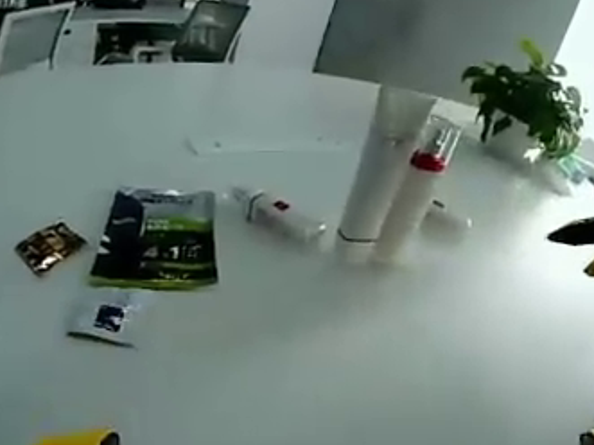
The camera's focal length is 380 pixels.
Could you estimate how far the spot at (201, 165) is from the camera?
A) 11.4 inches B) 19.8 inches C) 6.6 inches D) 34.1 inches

B

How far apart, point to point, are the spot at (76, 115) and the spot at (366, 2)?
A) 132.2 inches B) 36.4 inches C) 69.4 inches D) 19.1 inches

A

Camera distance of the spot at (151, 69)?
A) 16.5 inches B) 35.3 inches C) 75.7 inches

B

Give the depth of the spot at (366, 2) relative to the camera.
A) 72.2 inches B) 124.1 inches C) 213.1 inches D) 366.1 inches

B

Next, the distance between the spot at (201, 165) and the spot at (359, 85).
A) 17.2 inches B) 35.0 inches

B

